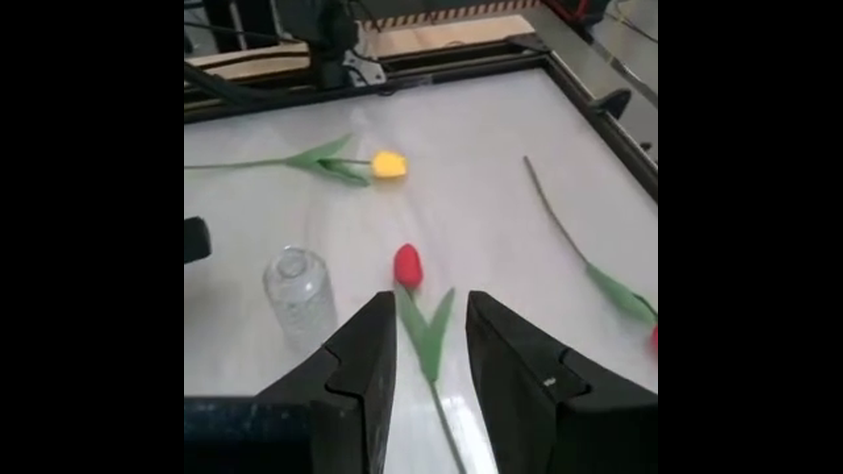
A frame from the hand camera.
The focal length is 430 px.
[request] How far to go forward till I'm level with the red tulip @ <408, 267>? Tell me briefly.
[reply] I'd say 32.1 cm.
